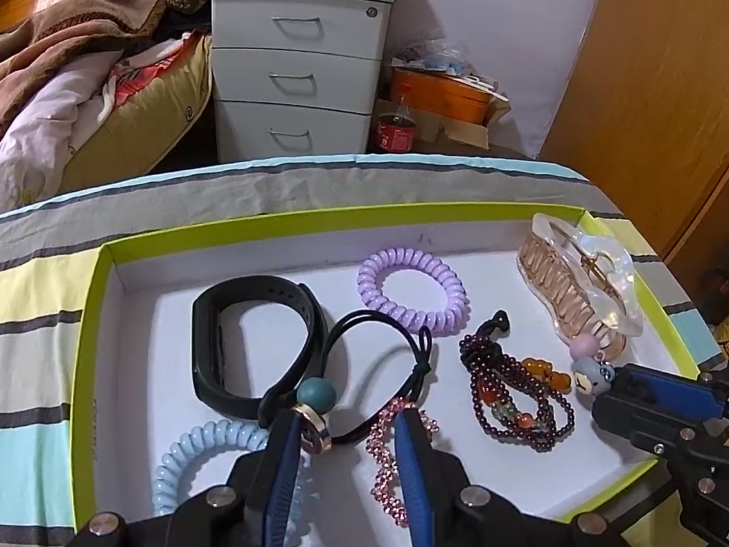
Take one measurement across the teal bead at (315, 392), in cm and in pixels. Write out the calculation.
Actual size ≈ 1.3 cm
Endpoints: (301, 384), (335, 404)
Size in pixels = √((335 − 301)² + (404 − 384)²) = 39 px
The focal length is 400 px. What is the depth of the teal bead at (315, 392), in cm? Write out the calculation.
Distance from the camera = focal length × actual size / size in pixels = 400 × 1.3 / 39 = 13.3 cm
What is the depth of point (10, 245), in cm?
18.1
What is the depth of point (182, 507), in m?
0.071
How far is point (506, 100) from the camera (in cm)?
93.1
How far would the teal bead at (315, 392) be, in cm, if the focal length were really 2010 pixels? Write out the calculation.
Distance from the camera = focal length × actual size / size in pixels = 2010 × 1.3 / 39 = 67.0 cm
